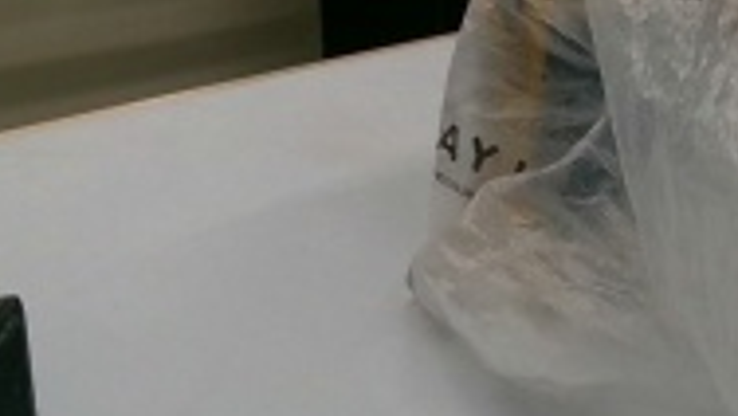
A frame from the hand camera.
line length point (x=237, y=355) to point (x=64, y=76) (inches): 62.2
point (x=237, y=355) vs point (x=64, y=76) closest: point (x=237, y=355)
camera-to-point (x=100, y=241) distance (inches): 14.6
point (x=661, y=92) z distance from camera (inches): 8.4
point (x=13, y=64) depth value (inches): 64.7
